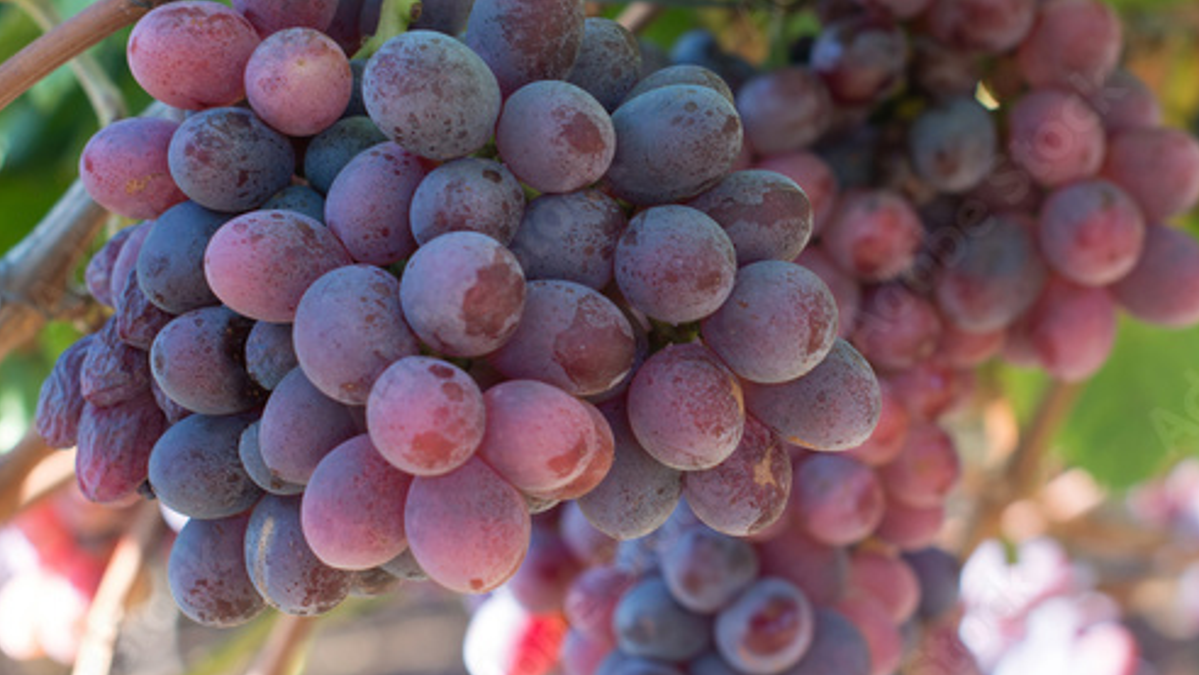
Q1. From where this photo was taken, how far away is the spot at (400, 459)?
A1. Roughly 0.334 m.

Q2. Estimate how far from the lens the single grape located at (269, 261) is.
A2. Approximately 0.347 m.

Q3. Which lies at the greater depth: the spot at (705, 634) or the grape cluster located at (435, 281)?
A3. The farther one is the spot at (705, 634).

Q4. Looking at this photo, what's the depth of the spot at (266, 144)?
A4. Its depth is about 0.368 m.

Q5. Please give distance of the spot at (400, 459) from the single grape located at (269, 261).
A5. 0.040 m

